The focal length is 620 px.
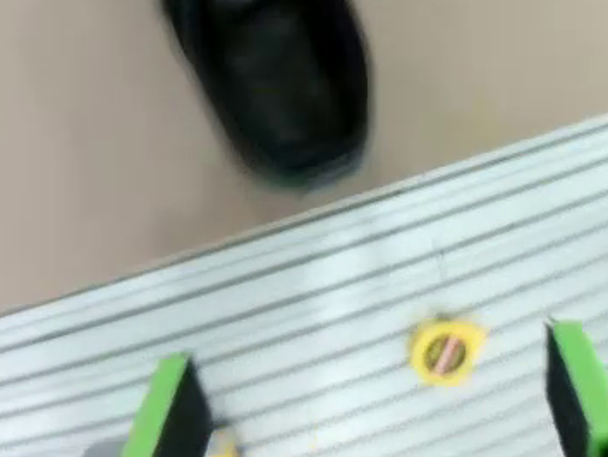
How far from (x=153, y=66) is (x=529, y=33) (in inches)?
8.71

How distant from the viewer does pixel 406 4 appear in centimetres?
33.4

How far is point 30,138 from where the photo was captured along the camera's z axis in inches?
12.96

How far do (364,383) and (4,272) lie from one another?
0.325 metres

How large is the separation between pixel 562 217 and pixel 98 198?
1.286 ft

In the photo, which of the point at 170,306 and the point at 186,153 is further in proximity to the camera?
the point at 170,306

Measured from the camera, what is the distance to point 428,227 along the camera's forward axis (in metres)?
0.514

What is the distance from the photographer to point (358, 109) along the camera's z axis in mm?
270

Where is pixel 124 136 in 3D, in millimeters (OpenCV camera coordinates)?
(-100, -50, 335)

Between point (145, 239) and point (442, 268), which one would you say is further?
point (442, 268)

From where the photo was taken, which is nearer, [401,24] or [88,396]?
[401,24]

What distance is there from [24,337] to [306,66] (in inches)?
14.01

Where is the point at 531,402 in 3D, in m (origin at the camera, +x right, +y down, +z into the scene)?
(0.219, 0.175, 0.569)

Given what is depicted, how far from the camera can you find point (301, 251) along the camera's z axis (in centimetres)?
50.8

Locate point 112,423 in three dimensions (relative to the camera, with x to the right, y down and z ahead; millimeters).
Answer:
(-174, 176, 528)

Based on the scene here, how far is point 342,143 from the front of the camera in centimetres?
28.1

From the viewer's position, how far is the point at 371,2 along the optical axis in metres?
0.331

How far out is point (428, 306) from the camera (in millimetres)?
532

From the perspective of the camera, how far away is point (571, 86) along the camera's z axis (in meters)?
0.355

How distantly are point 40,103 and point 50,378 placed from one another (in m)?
0.286

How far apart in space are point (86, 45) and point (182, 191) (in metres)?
0.098
